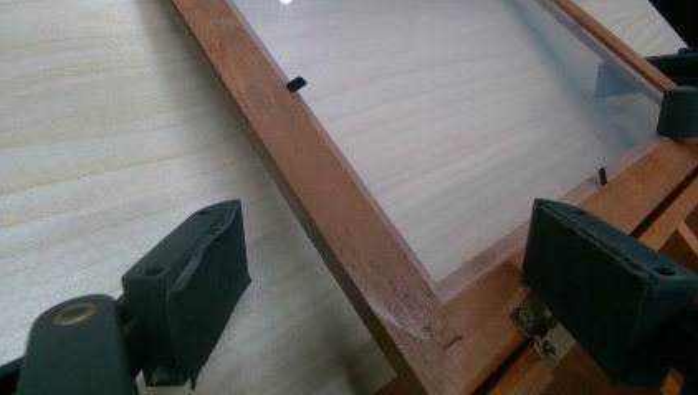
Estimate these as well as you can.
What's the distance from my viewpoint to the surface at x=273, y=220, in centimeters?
12.6 centimeters

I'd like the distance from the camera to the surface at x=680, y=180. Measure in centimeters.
15.0 centimeters

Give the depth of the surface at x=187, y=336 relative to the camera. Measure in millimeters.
64 millimeters

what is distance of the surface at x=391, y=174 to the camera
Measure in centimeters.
15.6 centimeters

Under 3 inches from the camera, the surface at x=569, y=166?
No

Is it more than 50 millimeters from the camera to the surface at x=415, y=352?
Yes

